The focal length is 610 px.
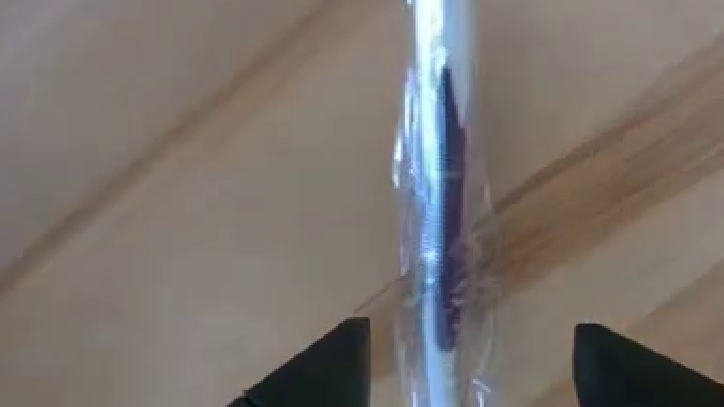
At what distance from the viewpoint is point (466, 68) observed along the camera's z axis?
4.91 inches

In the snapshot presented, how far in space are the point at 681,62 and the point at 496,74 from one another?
39mm

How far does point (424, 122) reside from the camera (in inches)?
4.94

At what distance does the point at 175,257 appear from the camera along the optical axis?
0.139m

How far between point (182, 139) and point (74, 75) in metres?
0.025

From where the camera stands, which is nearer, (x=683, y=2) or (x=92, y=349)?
(x=683, y=2)

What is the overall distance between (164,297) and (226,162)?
35 millimetres

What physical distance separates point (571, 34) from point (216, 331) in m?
0.102

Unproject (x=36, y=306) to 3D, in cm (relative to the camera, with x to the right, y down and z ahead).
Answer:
(-7.4, 2.4, 14.4)

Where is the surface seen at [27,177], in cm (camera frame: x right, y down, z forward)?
(-7.1, -0.5, 13.7)

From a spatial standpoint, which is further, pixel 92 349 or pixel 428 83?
pixel 92 349

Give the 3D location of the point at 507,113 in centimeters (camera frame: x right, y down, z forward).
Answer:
(3.1, -1.9, 12.7)

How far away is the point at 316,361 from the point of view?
8.8 cm

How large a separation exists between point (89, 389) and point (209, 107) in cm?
7.4

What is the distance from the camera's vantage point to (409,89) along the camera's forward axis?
127mm

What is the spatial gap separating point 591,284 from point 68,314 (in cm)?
12.0

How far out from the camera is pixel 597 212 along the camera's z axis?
13.0cm

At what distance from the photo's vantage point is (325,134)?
0.131m

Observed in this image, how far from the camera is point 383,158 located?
13.1 centimetres

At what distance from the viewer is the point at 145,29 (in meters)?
0.129
